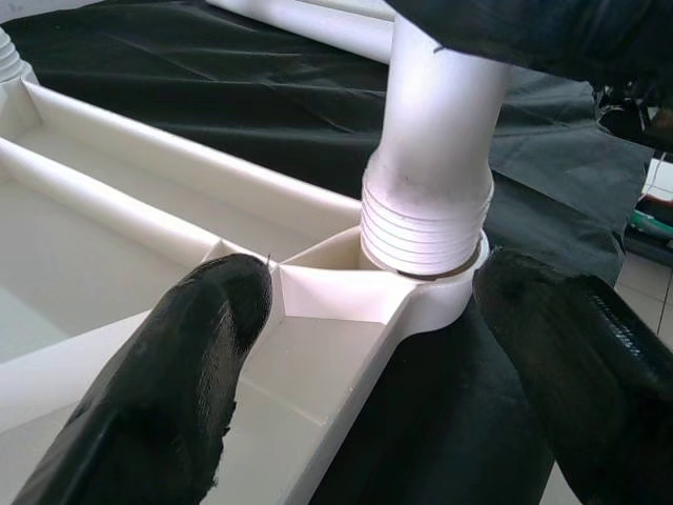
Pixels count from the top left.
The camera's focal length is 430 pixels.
In this image, the depth of the spot at pixel (263,303) is roughly 0.10 meters.
The distance between the lens and the spot at pixel (646,331) is 0.06 meters.
Depth-wise, of the spot at pixel (563,450) and the spot at pixel (413,385), the nearer is the spot at pixel (563,450).
The depth of the spot at pixel (243,338) is 0.09 meters.
From the viewpoint of this photo, the spot at pixel (219,418) is 0.07 meters away.
By my estimate, the spot at pixel (226,368) is 0.08 meters from the camera.
distance from the spot at pixel (243,338) to the spot at pixel (413,385) is roughly 0.16 meters
